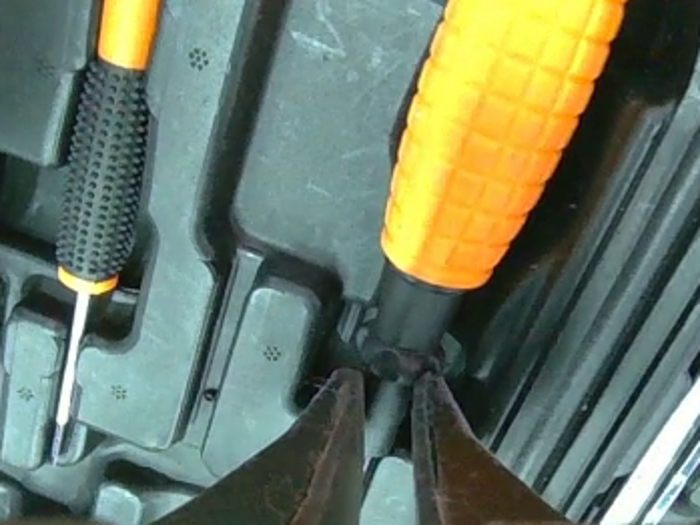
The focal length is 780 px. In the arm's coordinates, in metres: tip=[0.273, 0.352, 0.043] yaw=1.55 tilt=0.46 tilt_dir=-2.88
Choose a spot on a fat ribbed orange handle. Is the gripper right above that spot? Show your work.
Fat ribbed orange handle: at (510, 97)
Going straight down, the gripper lands at: (389, 394)
Error right in the image ≈ 0.021 m
Error up in the image ≈ 0.058 m
Image right, in the arm's axes = (cos(yaw), sin(yaw)) = (cos(1.55), sin(1.55)) = (0.021, 1.000)
Image up, in the arm's axes = (-sin(yaw), cos(yaw)) = (-1.000, 0.021)
Move = error right × image right + error up × image up = 0.021 × (0.021, 1.000) + 0.058 × (-1.000, 0.021) = (-0.058, 0.022) m
Goal = tip + move = (0.273, 0.352) + (-0.058, 0.022) = (0.215, 0.374) m
Length of the move = √((-0.058)² + 0.022²) = 0.062 m
Lined up (within 0.02 m)? 0.062 ≥ 0.02, so no
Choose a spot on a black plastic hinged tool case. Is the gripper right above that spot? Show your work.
Black plastic hinged tool case: at (299, 37)
Going straight down, the gripper lands at: (389, 394)
Error right in the image ≈ -0.014 m
Error up in the image ≈ 0.065 m
Image right, in the arm's axes = (cos(yaw), sin(yaw)) = (cos(1.55), sin(1.55)) = (0.021, 1.000)
Image up, in the arm's axes = (-sin(yaw), cos(yaw)) = (-1.000, 0.021)
Move = error right × image right + error up × image up = -0.014 × (0.021, 1.000) + 0.065 × (-1.000, 0.021) = (-0.065, -0.013) m
Goal = tip + move = (0.273, 0.352) + (-0.065, -0.013) = (0.208, 0.339) m
Length of the move = √((-0.065)² + (-0.013)²) = 0.066 m
Lined up (within 0.02 m)? 0.066 ≥ 0.02, so no
